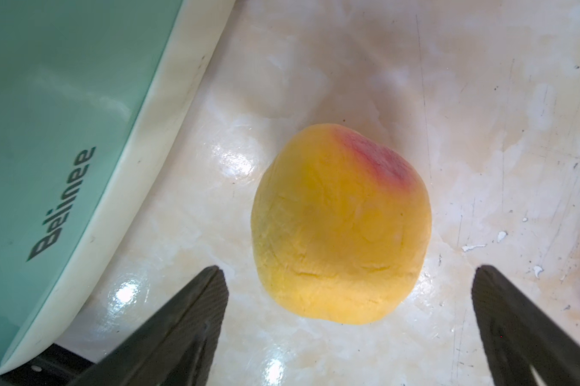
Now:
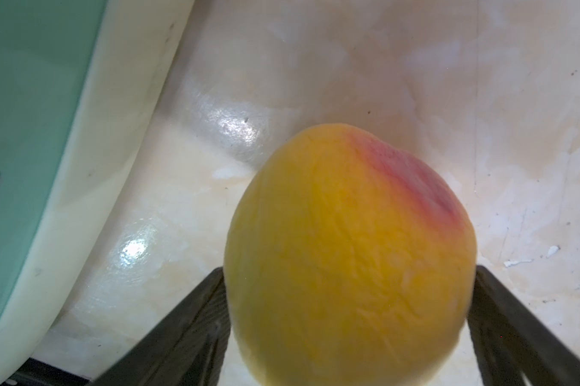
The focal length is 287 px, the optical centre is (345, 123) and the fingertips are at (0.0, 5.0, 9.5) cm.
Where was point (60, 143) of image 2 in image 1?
[127, 133]
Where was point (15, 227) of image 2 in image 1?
[91, 194]
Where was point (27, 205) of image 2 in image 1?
[101, 177]
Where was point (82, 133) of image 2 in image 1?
[140, 129]
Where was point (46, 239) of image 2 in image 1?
[104, 210]
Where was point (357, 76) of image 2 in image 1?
[334, 93]
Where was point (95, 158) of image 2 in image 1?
[145, 149]
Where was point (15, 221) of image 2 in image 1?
[92, 188]
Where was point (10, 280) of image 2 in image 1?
[75, 240]
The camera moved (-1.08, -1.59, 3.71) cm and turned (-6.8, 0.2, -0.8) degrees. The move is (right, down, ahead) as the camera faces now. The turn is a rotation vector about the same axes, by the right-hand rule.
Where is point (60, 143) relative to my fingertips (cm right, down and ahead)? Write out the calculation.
Match in image 1: (127, 133)
Lens distortion: small
Corrected for the turn = (127, 133) rotated by (6.8, -0.2, 0.8) degrees = (125, 96)
Shift in x = 125 - 60 = 65 px
Pixels from centre = 125 - 345 = -220 px
Depth = (focal length · move right - pixels from centre · move ahead) / shift = (287 · (-1.08) - (-220) · 3.71) / 65 = (-309.96 - (-816.2)) / 65 = 506.24 / 65 = 7.8 cm
Right of the camera = (x - centre x) · depth / focal length = (60 - 345) · 7.8 / 287 = -7.7 cm
Down from the camera = (y - centre y) · depth / focal length = (143 - 123) · 7.8 / 287 = 0.5 cm
Offset = (right, down, depth) - fingertips = (-7.7, 0.5, 7.8) - (0.0, 5.0, 9.5) = (-7.7, -4.5, -1.7) cm
Between the fingers? no
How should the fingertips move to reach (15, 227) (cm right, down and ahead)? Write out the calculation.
Match in image 1: (91, 194)
Lens distortion: small
Corrected for the turn = (91, 194) rotated by (6.8, -0.2, 0.8) degrees = (94, 155)
Shift in x = 94 - 15 = 79 px
Pixels from centre = 94 - 345 = -251 px
Depth = (focal length · move right - pixels from centre · move ahead) / shift = (287 · (-1.08) - (-251) · 3.71) / 79 = (-309.96 - (-931.21)) / 79 = 621.25 / 79 = 7.9 cm
Right of the camera ≈ -9.1 cm
Down from the camera ≈ 2.7 cm
Offset = (right, down, depth) - fingertips = (-9.1, 2.7, 7.9) - (0.0, 5.0, 9.5) = (-9.1, -2.3, -1.6) cm
Between the fingers? no
